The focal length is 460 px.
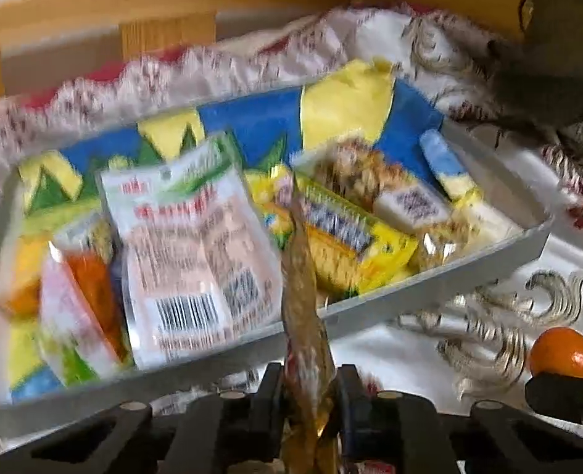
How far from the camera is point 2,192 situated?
0.316 meters

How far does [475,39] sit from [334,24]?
15.9 cm

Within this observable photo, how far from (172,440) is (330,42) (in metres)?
0.475

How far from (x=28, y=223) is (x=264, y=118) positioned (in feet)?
0.729

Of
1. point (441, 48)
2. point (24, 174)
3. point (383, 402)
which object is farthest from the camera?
point (441, 48)

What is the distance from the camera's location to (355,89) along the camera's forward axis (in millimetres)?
407

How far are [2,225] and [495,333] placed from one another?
34.5 centimetres

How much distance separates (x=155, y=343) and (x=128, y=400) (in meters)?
0.032

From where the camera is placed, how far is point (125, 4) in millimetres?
444

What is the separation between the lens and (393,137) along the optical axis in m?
0.373

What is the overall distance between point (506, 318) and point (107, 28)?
1.600ft

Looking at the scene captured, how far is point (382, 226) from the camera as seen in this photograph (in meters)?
0.250

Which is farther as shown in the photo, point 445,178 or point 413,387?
point 445,178

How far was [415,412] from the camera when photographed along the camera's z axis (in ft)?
0.298

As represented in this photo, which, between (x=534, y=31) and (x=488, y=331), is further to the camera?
(x=534, y=31)

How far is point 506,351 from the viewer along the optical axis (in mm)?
223

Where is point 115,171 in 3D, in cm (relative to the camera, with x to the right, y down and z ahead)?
(-11.8, -4.5, 29.0)

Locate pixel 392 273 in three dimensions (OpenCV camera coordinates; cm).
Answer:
(5.2, 1.9, 23.3)

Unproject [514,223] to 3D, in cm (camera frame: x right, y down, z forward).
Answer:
(14.9, -1.1, 28.2)

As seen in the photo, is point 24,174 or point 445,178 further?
point 24,174

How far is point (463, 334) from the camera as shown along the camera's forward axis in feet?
0.770

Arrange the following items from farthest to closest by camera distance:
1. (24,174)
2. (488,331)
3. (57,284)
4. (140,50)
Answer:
(140,50), (24,174), (488,331), (57,284)

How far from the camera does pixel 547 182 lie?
0.998ft
